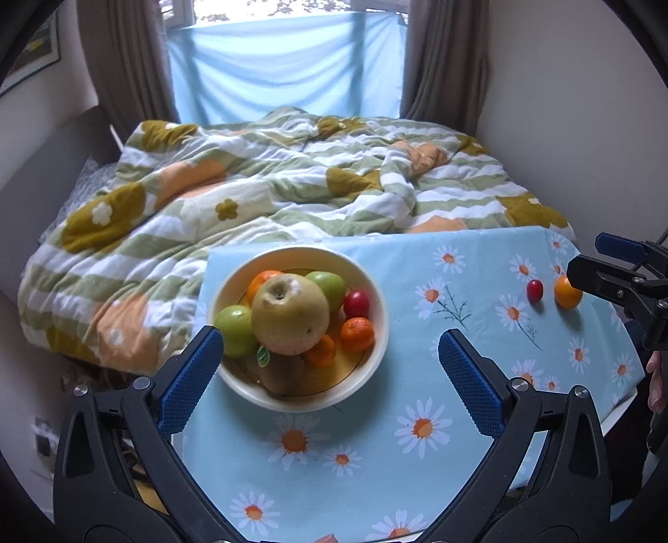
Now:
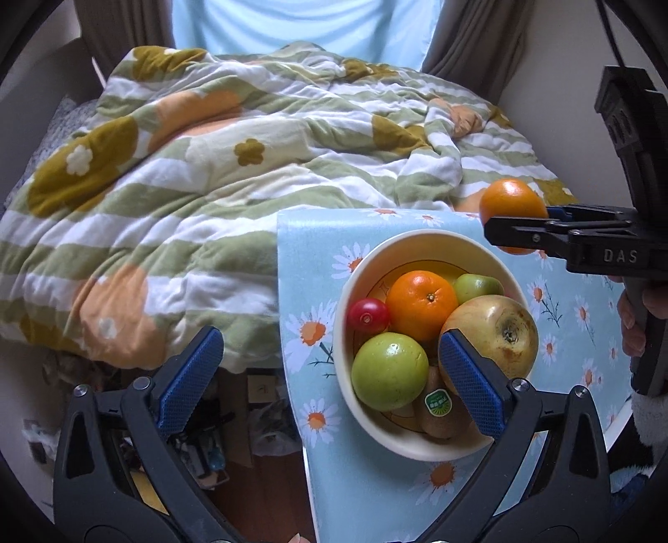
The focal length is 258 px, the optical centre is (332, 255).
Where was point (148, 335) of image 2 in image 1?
[144, 342]
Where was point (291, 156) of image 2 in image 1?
[259, 211]
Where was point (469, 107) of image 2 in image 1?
[435, 143]
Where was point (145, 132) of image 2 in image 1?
[151, 195]
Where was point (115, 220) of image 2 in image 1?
[128, 260]
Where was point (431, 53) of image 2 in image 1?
[404, 97]
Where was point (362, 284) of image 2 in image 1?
[237, 281]
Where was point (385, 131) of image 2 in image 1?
[339, 180]
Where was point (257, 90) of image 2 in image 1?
[237, 158]
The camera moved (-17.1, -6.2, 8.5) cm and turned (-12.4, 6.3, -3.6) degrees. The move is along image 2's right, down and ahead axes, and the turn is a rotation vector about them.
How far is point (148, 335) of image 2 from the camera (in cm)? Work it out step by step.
Same point in image 1: (144, 342)
Lens distortion: too large to triangulate
Depth by eye ~ 34.1 cm
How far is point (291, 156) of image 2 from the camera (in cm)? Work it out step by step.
Same point in image 1: (259, 211)
Lens distortion: small
Without the rotation = (259, 211) rotated by (12.4, -6.3, 3.6) degrees = (226, 141)
Disparity in x = 226 - 291 = -65 px
Pixels from centre = 226 - 332 = -106 px
Depth = (focal length * move right - pixels from centre * move ahead) / disparity = (258 * (-17.1) - (-106) * 8.5) / (-65) = (-4411.8 - (-901)) / (-65) = -3510.8 / (-65) = 54.0 cm
